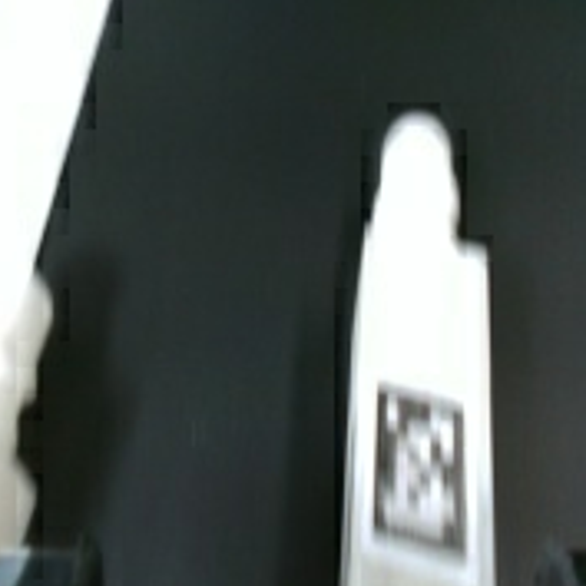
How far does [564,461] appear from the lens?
14.9 cm

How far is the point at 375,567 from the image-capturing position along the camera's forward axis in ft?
0.36

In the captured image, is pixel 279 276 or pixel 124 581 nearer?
pixel 124 581

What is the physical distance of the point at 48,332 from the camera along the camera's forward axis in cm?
15.8

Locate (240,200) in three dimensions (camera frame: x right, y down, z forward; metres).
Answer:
(-0.017, -0.017, 0.172)

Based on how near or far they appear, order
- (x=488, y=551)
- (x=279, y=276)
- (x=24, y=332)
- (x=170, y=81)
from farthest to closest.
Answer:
(x=170, y=81) → (x=279, y=276) → (x=24, y=332) → (x=488, y=551)

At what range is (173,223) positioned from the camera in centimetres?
16.9

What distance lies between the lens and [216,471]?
0.481 ft

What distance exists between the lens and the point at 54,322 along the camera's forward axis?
6.26 inches

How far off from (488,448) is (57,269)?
12.8 centimetres

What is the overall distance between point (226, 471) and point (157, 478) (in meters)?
0.02

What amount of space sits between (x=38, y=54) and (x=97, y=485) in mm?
96

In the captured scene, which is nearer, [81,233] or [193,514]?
[193,514]

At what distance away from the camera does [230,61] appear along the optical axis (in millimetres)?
189

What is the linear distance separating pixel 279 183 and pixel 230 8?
49 millimetres

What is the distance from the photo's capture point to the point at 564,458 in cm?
14.9

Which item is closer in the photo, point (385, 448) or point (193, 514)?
point (385, 448)

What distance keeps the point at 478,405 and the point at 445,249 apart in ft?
0.08

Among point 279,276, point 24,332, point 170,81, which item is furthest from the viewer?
point 170,81

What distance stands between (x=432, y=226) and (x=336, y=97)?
6.0 centimetres

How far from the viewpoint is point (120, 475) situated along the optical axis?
146mm

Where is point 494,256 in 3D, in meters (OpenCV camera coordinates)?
(0.064, -0.006, 0.167)

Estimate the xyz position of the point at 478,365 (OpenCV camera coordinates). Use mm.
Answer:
(44, 10, 124)
